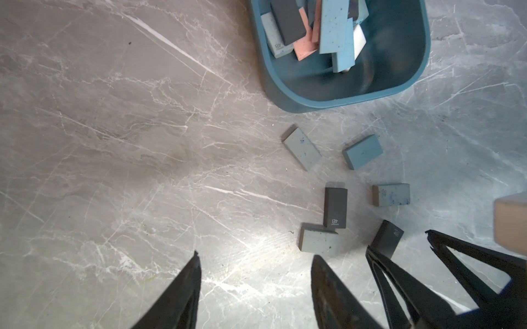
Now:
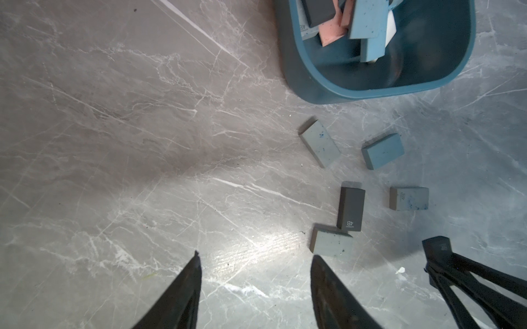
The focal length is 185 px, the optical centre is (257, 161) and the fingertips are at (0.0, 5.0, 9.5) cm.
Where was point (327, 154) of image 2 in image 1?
[308, 158]
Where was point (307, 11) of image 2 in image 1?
[280, 31]
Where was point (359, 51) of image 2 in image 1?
[331, 63]
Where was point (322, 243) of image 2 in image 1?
[309, 241]
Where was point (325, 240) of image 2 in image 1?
[312, 238]
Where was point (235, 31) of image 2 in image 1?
[219, 54]
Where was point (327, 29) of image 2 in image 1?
[301, 46]
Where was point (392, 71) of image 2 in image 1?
[366, 78]
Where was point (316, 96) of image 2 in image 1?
[294, 106]
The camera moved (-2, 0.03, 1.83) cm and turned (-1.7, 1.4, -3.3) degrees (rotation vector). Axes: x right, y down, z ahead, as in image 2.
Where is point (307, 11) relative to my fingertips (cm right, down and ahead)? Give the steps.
In image 1: (280, 31)
Lens distortion: small
Without the rotation = (280, 31) rotated by (1.7, -1.4, 3.3) degrees = (284, 25)
Parallax in x = 284 - 307 = -23 px
Pixels from centre = 284 - 257 = 27 px
Depth = (focal length * move right - pixels from centre * move ahead) / parallax = (185 * (-2) - 27 * 1.83) / (-23) = (-370 - 49.41) / (-23) = -419.41 / (-23) = 18.2 cm
Right of the camera ~ 4.9 cm
Down from the camera ~ -13.9 cm
From the fingertips = (right, down, depth) - fingertips = (4.9, -13.9, 18.2) - (0.0, 5.0, 9.5) = (4.9, -18.9, 8.7) cm
Would closing now pinch that exact spot? no
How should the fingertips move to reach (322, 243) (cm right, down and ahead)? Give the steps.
In image 1: (309, 241)
Lens distortion: small
Without the rotation = (309, 241) rotated by (1.7, -1.4, 3.3) degrees = (299, 237)
Parallax in x = 299 - 322 = -23 px
Pixels from centre = 299 - 257 = 42 px
Depth = (focal length * move right - pixels from centre * move ahead) / parallax = (185 * (-2) - 42 * 1.83) / (-23) = (-370 - 76.86) / (-23) = -446.86 / (-23) = 19.4 cm
Right of the camera ~ 6.8 cm
Down from the camera ~ 8.0 cm
From the fingertips = (right, down, depth) - fingertips = (6.8, 8.0, 19.4) - (0.0, 5.0, 9.5) = (6.8, 3.0, 9.9) cm
Would closing now pinch that exact spot? no
